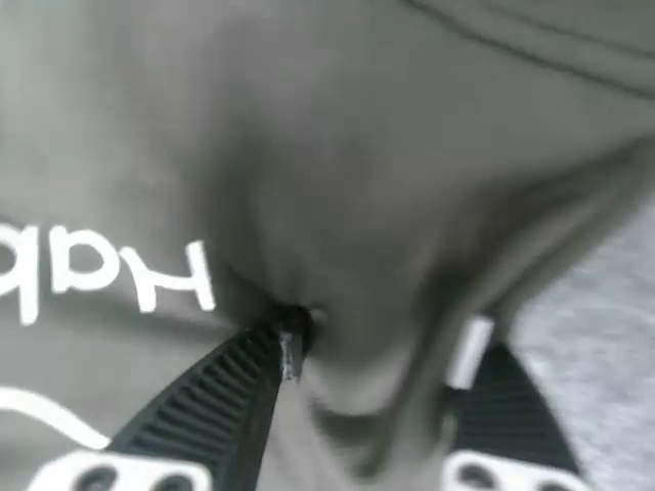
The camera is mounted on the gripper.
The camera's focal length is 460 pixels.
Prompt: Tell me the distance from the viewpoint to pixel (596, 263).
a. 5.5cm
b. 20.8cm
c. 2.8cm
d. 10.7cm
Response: d.

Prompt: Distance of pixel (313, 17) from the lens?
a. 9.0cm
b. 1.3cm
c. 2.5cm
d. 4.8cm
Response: a.

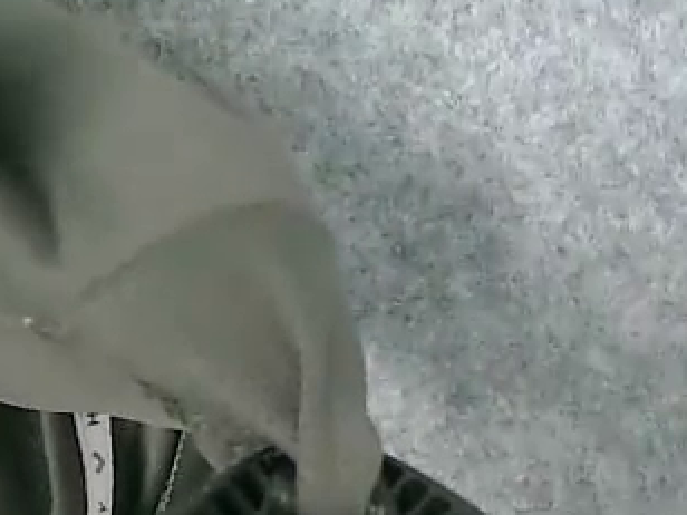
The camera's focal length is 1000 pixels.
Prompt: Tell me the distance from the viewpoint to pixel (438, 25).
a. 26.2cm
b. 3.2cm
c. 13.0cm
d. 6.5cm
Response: a.

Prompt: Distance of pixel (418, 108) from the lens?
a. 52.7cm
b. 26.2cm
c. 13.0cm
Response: b.

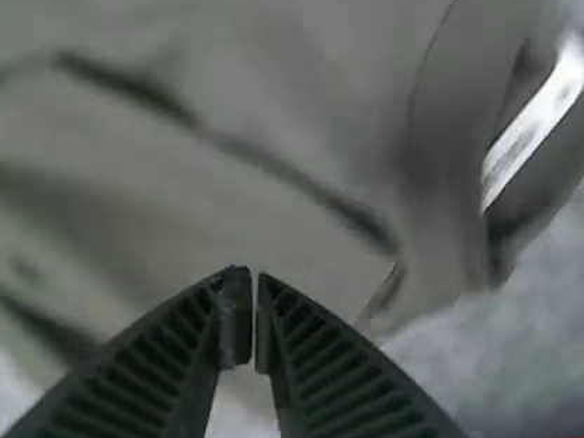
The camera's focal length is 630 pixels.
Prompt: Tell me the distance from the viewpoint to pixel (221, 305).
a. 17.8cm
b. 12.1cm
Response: b.

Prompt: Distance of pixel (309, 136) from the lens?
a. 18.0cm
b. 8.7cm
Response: a.

